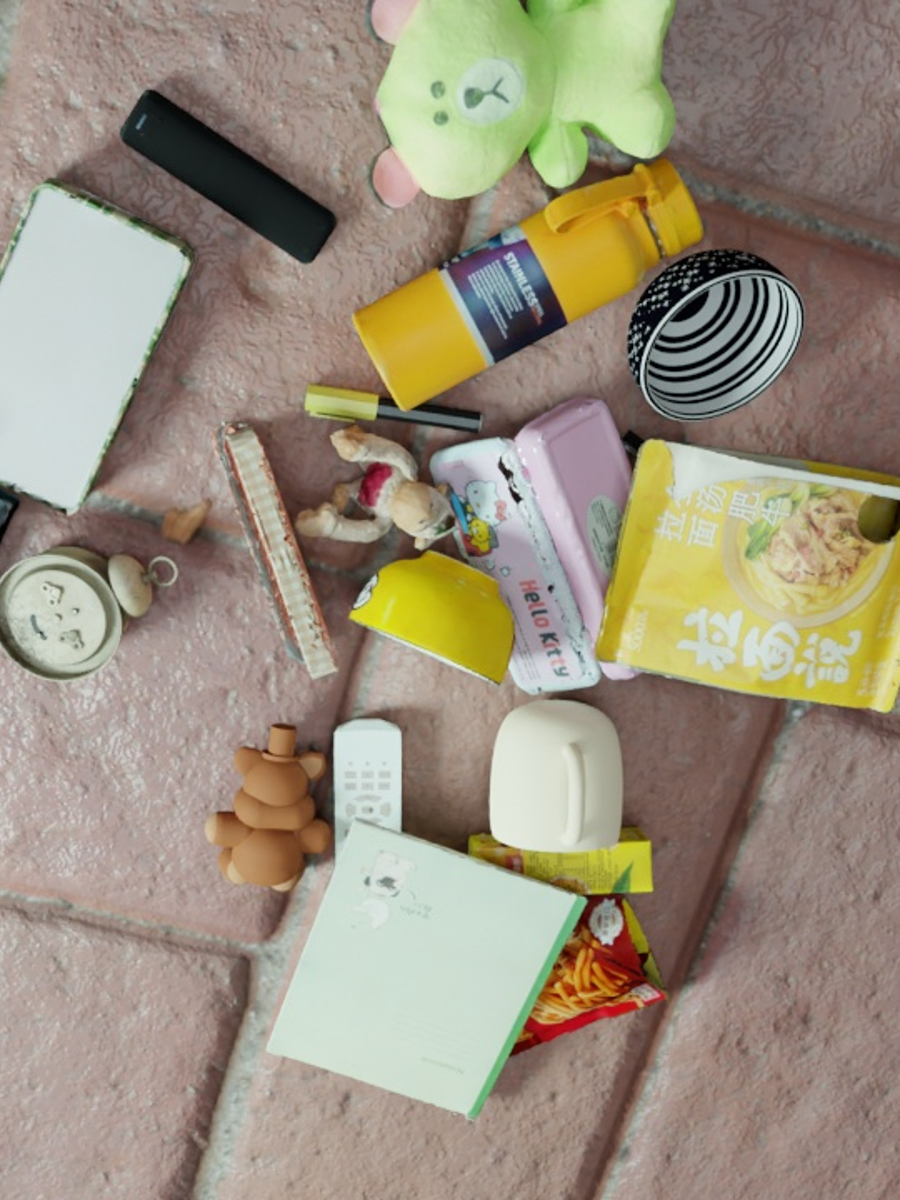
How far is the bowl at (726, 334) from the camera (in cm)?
103.5
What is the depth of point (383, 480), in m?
1.026
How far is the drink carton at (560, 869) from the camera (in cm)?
115.9
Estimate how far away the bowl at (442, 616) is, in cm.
107.3
